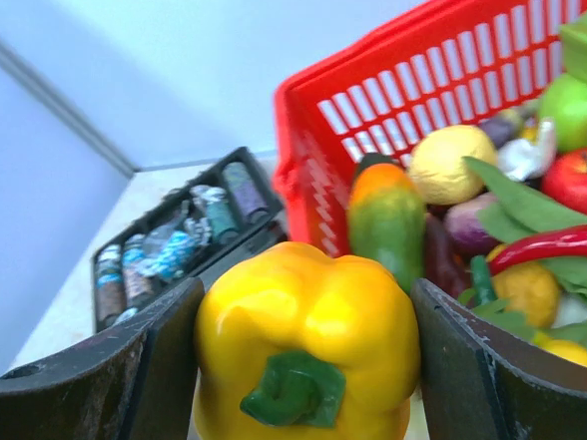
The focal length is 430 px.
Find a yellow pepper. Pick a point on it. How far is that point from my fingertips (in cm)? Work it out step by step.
Where the fingertips would meet: at (311, 288), depth ≈ 14.9 cm
Yellow pepper: at (318, 296), depth ≈ 12.3 cm
Forward = object depth - fingertip depth = 12.3 - 14.9 = -2.6 cm
Right of the fingertips ≈ 0.3 cm
Down from the fingertips ≈ -0.1 cm
Total distance = √(forward² + right² + down²) = √((-2.6)² + 0.3² + (-0.1)²) = 2.6 cm
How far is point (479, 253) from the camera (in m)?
0.36
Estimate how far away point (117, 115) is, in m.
0.88
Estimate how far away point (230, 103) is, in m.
0.75
